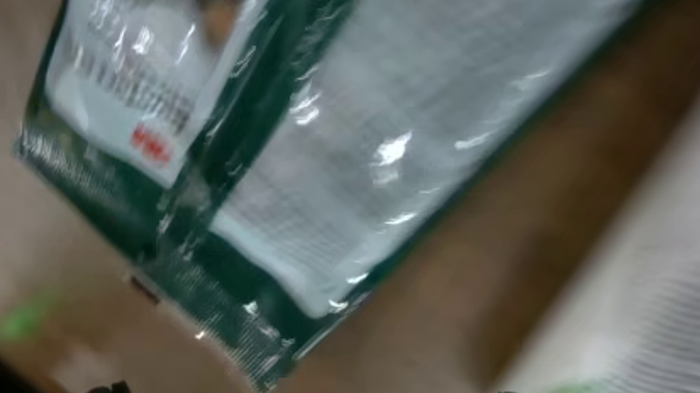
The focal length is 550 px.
From the lens, the point at (x=534, y=173) is about 156 mm away.
As far as I can tell, the point at (x=307, y=202) is 174 mm from the camera.
The depth at the point at (x=558, y=226) is 159 mm.
